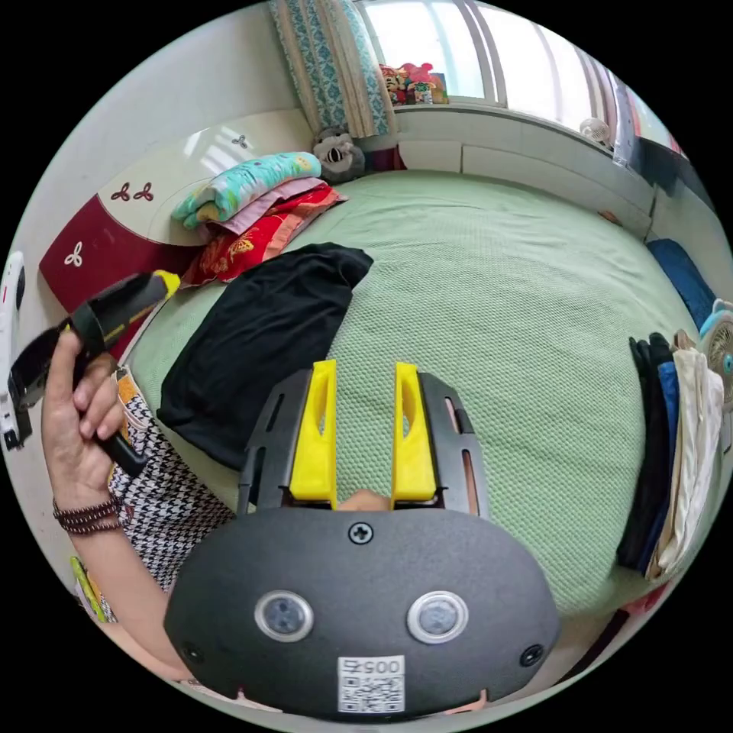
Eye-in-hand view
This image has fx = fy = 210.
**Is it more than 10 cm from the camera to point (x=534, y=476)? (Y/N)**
Y

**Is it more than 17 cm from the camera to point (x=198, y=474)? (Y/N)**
Y

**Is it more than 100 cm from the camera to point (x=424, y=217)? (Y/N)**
N

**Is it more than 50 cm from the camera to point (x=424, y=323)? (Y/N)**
N

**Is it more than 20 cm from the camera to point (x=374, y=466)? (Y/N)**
Y

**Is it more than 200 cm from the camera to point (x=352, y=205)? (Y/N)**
N

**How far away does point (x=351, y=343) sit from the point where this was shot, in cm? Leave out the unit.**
34.9

